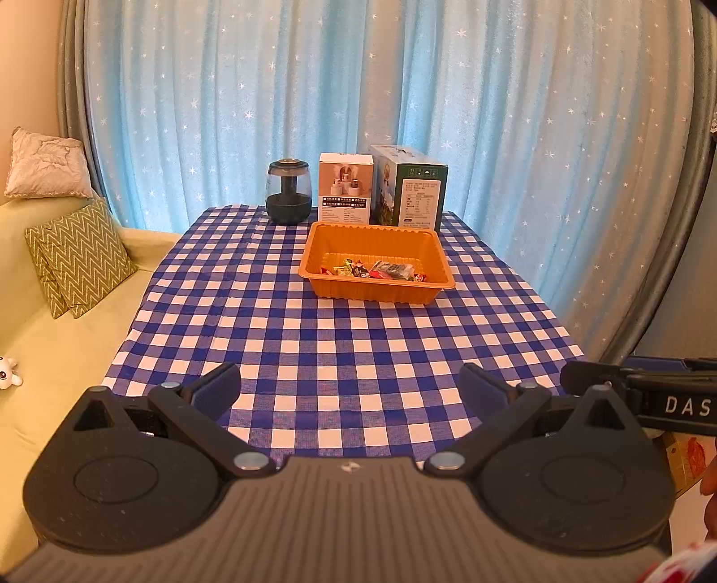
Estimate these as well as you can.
checking depth order, pixel column 172, row 225 or the curtain seen at column 404, row 89 nearer the camera?
Answer:
curtain seen at column 404, row 89
what depth is pixel column 512, row 308 at
I need it in mm. Leave out the unit.
Answer:
621
Determine the distance from pixel column 172, row 225 to the curtain seen at column 404, row 89. I need it in mm. Leave out the unit.
Answer:
1105
Pixel column 154, row 382 is how far from the camera (mm)? Leave out the unit.
Answer:
417
Compared with pixel column 173, row 232, is pixel column 71, row 363 closer to the camera?
Answer:
Yes
How far is pixel column 508, row 137 from me, looking through this camera (mm)? Leave out the unit.
Answer:
936
Find the distance between pixel column 154, row 382 and pixel column 71, row 363. I need it in mm. Leave out the unit.
Answer:
738
Work out how far pixel column 305, row 32 is from the camera's viewpoint. I need it in mm. Leave out the unit.
Answer:
835
